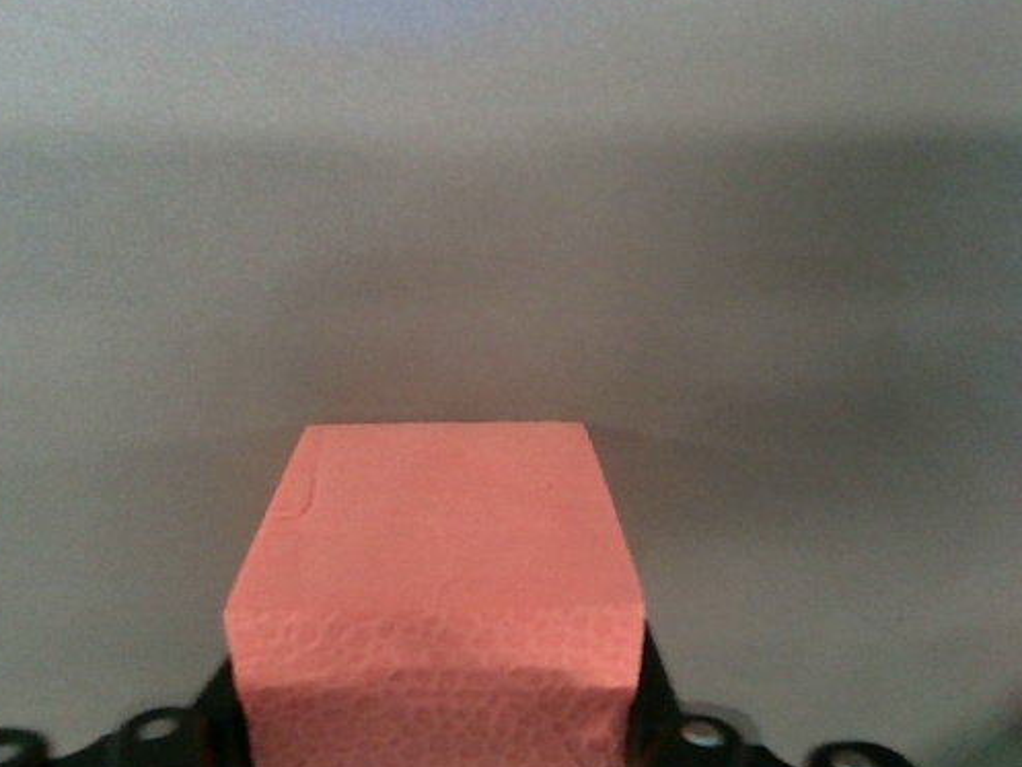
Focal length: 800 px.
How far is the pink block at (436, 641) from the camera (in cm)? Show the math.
Real span ~ 5.8 cm
Edges: (229, 641), (640, 641)
Apparent span = 640 - 229 = 411 px
Depth = focal length * real span / apparent span = 800 * 5.8 / 411 = 11.3 cm
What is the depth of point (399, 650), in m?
0.113
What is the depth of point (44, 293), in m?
0.151
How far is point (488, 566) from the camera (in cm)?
11.9
